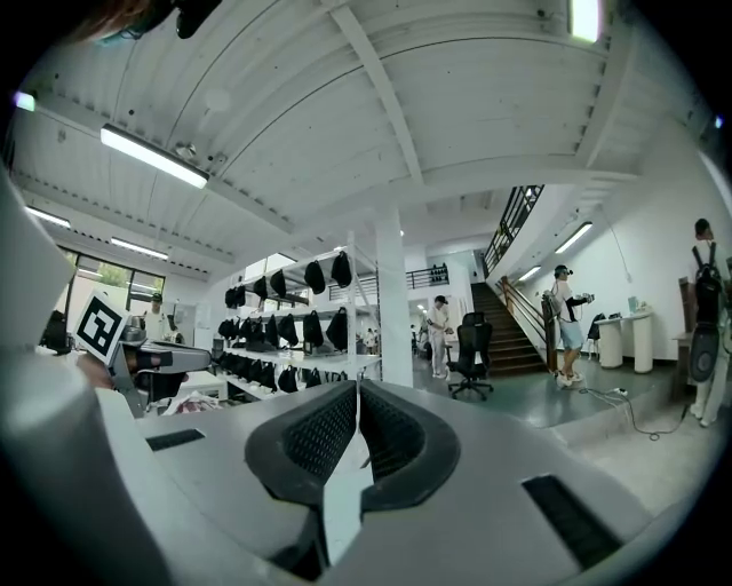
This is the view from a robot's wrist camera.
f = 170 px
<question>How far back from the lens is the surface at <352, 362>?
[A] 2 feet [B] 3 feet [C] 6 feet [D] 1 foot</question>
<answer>[B] 3 feet</answer>
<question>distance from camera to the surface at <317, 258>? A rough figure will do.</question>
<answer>4 feet</answer>
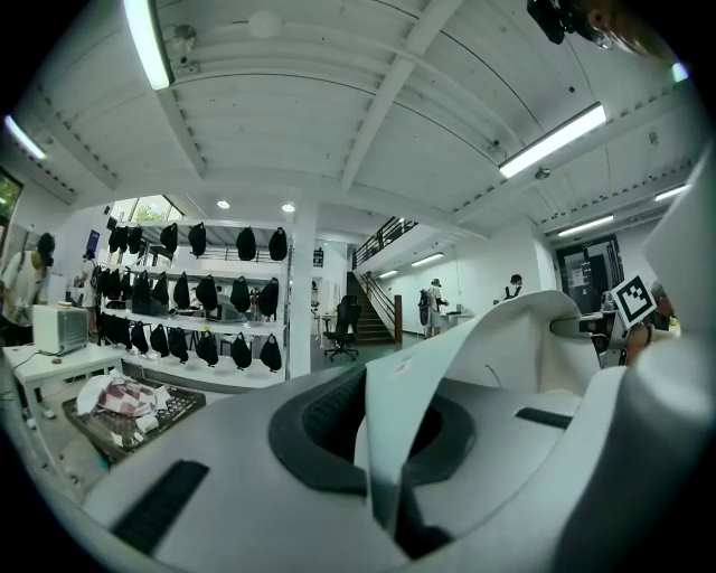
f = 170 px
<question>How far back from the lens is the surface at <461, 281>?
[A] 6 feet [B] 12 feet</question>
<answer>[B] 12 feet</answer>
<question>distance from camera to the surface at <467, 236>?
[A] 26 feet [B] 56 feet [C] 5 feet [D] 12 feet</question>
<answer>[D] 12 feet</answer>
